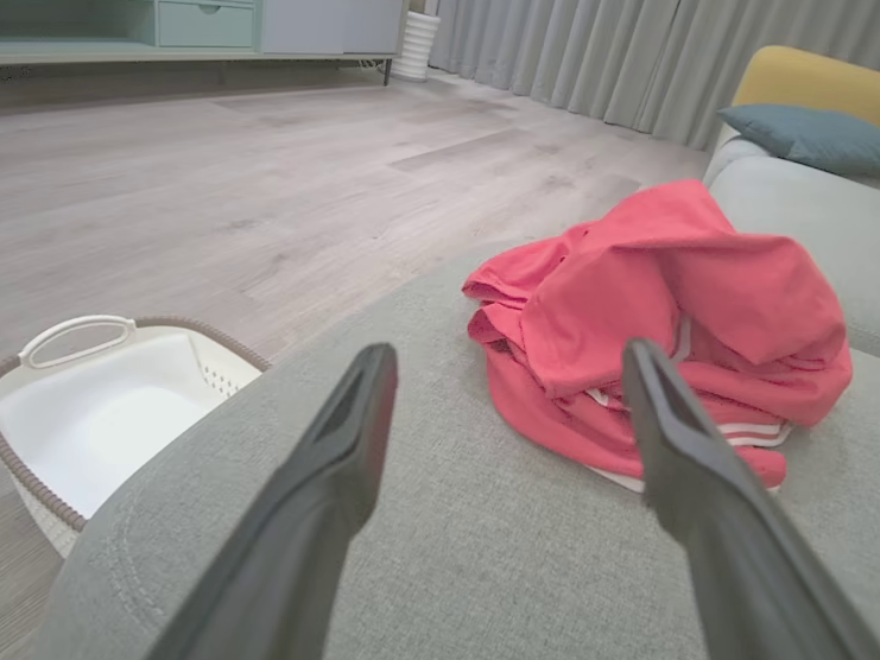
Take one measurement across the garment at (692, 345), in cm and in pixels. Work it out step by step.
Actual size ≈ 19.0 cm
Opposite edges: (511, 426), (828, 285)
Apparent size = √((828 − 511)² + (426 − 285)²) = 347 px
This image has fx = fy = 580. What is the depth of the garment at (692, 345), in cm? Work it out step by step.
Depth = focal length × actual size ÷ apparent size = 580 × 19.0 ÷ 347 = 31.8 cm
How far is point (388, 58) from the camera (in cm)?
299.3
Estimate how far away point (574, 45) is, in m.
3.712
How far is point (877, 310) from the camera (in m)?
0.689
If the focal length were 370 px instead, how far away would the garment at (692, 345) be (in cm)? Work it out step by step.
Depth = focal length × actual size ÷ apparent size = 370 × 19.0 ÷ 347 = 20.3 cm
